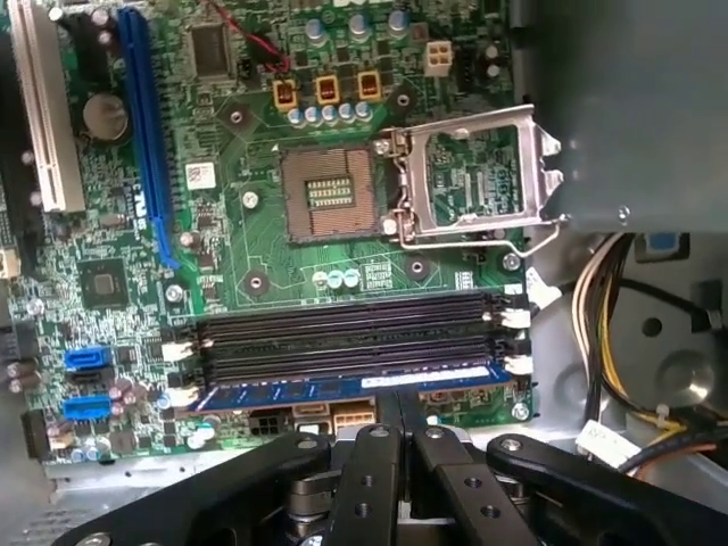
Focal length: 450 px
the spot at (275, 461) depth value	4 inches
the ram near (353, 390) depth value	7 inches
the motherboard near (261, 256) depth value	8 inches
the spot at (193, 306) depth value	8 inches
